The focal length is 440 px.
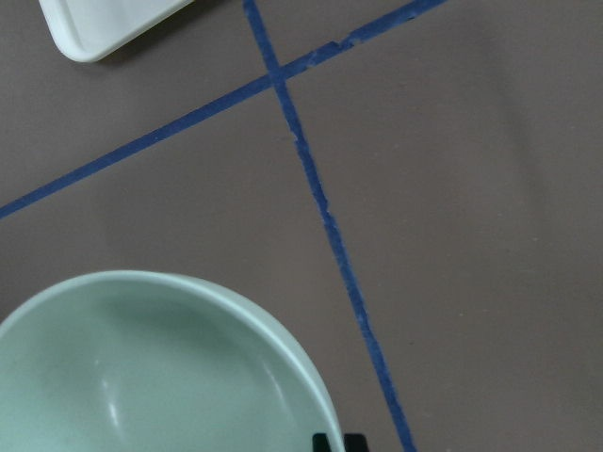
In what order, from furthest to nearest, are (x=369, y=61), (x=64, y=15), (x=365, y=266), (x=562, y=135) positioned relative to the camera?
1. (x=64, y=15)
2. (x=365, y=266)
3. (x=369, y=61)
4. (x=562, y=135)

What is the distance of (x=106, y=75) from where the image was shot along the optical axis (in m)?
0.363

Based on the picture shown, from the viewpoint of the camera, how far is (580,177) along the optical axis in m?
0.266

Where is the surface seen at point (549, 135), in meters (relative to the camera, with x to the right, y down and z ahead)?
(0.152, -0.055, 0.267)

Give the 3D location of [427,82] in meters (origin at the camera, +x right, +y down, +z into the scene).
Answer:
(0.082, -0.093, 0.285)

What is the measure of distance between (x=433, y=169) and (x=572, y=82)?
0.093 metres

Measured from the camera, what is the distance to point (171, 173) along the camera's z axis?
1.174 ft

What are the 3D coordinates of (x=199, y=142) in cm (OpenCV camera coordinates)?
(-8.2, -6.5, 34.5)

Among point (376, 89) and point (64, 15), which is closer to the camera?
point (376, 89)

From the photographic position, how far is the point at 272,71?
31.7cm

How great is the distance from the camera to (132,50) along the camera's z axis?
35.2 centimetres

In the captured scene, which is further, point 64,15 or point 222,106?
point 64,15

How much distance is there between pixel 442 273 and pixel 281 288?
4.78 inches

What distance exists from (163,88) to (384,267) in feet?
0.732

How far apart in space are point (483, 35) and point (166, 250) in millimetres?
286

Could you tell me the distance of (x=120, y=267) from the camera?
389 millimetres

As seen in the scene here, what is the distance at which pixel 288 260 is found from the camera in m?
0.336

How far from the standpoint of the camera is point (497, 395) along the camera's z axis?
301 mm

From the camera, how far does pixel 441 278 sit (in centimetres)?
30.1

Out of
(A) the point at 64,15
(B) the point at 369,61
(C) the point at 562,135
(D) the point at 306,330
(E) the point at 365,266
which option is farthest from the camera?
(A) the point at 64,15

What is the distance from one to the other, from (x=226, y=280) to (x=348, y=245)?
10.7cm

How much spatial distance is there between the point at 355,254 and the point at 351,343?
0.069 m

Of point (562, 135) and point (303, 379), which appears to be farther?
point (562, 135)
